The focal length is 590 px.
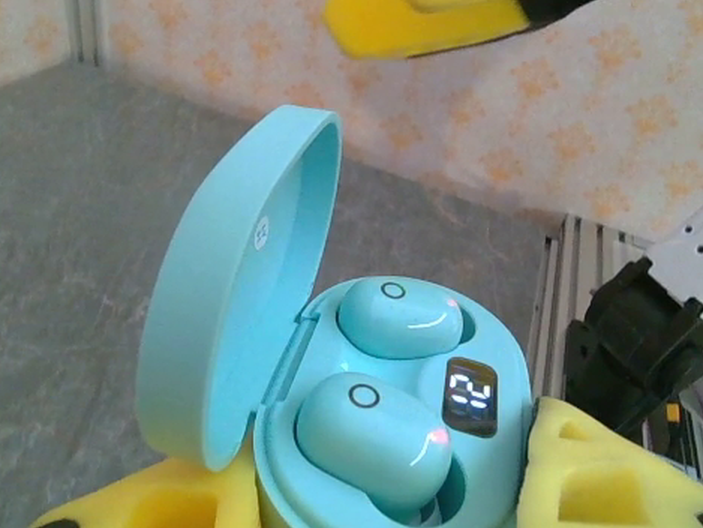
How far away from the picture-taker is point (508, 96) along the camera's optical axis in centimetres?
70.9

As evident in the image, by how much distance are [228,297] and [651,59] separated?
2.318 ft

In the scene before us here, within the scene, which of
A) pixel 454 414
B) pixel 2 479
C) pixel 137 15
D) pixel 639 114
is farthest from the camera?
pixel 137 15

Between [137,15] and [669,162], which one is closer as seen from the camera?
[669,162]

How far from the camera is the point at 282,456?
7.7 centimetres

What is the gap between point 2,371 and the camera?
0.449m

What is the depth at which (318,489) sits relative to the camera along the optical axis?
0.241 ft

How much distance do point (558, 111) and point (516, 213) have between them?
0.155 meters

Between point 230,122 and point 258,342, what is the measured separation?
2.429ft

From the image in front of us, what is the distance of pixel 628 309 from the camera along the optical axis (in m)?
0.433

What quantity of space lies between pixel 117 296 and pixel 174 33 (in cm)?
46.4

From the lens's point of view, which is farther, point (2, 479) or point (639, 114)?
point (639, 114)

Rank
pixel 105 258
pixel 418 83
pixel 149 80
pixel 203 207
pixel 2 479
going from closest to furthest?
1. pixel 203 207
2. pixel 2 479
3. pixel 105 258
4. pixel 418 83
5. pixel 149 80

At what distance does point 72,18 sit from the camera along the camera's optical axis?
0.827 m

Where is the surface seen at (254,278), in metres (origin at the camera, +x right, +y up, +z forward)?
(-0.014, -0.002, 0.089)

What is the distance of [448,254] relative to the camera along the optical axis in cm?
65.6

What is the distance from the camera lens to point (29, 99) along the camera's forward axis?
0.738 m

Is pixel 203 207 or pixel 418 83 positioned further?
pixel 418 83

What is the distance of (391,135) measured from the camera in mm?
795

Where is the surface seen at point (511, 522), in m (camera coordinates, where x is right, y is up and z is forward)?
(0.020, -0.032, 0.075)

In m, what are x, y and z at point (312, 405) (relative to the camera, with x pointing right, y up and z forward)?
(-0.005, -0.018, 0.078)

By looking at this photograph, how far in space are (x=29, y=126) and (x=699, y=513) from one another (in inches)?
30.55
